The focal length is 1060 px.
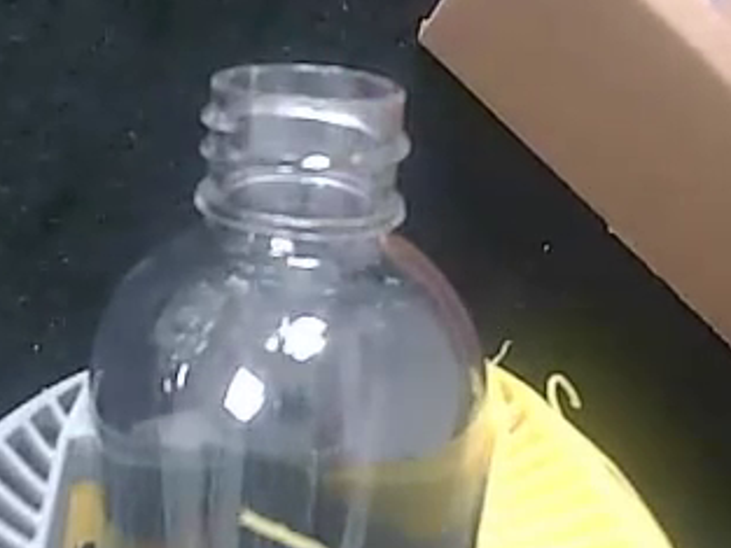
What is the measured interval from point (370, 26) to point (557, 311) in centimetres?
6.7

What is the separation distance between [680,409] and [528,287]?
38 millimetres

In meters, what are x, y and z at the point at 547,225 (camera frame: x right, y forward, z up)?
(0.036, 0.216, 0.010)

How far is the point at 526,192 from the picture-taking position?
0.709 ft

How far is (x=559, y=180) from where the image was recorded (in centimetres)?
21.9

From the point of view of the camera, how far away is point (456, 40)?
208mm

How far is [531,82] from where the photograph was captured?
0.657 ft

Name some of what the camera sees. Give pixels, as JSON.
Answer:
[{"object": "uncapped bottle", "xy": [288, 318]}]

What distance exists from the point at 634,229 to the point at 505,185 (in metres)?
0.026

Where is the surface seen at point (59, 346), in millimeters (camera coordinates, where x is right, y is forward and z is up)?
(-52, 178, -12)

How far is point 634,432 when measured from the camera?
0.210m

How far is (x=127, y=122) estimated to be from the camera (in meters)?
0.189

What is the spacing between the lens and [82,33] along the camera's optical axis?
0.626ft

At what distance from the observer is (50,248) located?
0.180 meters

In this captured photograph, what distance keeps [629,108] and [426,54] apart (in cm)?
4.7
